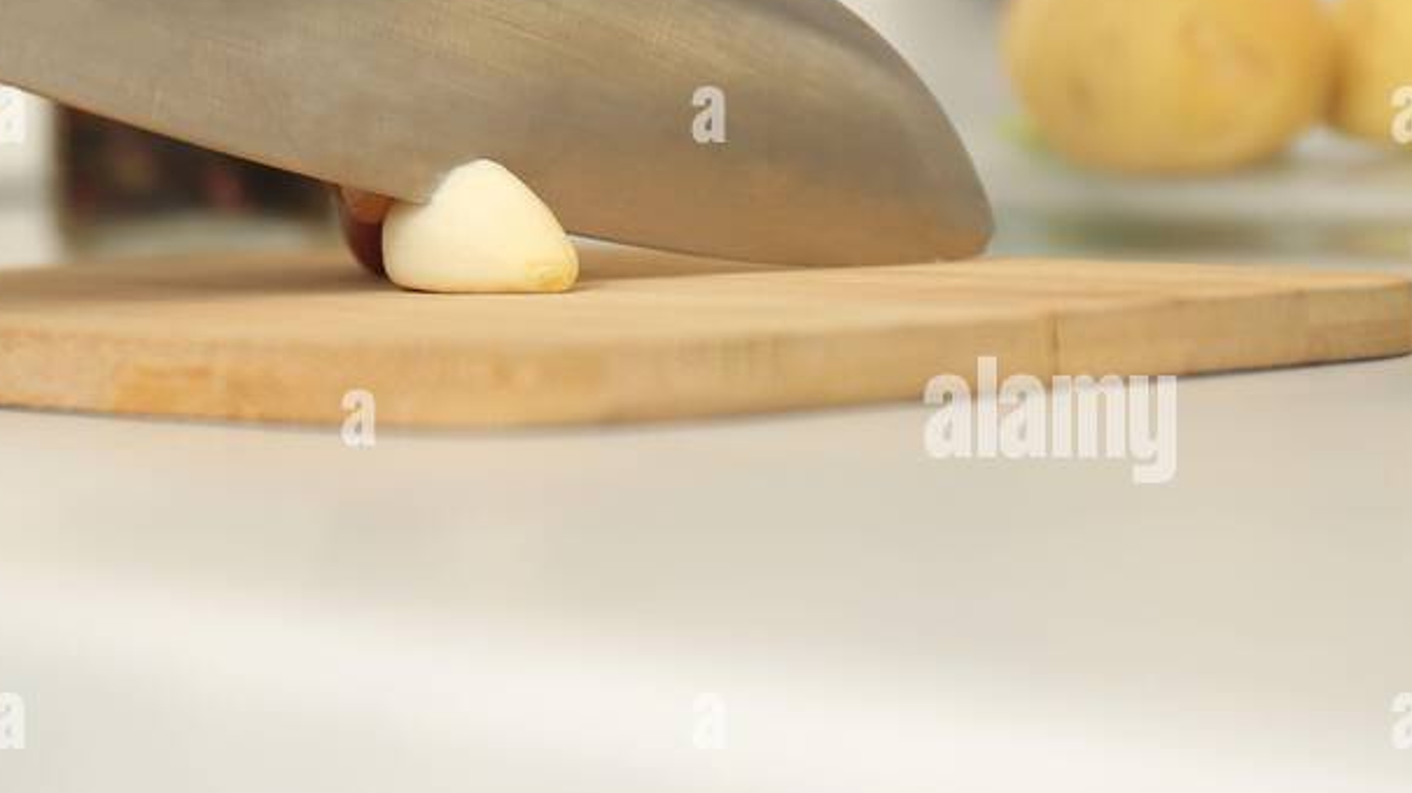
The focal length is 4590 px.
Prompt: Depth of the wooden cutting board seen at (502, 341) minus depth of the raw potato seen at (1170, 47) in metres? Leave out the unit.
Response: -0.227

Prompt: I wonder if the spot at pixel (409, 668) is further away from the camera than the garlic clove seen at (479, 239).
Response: No.

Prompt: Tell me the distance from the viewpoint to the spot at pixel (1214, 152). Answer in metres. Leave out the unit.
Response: 0.801

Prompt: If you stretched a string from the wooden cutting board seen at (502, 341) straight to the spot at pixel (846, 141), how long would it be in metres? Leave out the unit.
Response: 0.115

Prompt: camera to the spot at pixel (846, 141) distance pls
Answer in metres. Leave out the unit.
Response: 0.671

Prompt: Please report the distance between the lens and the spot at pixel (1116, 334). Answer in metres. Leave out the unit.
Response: 0.607

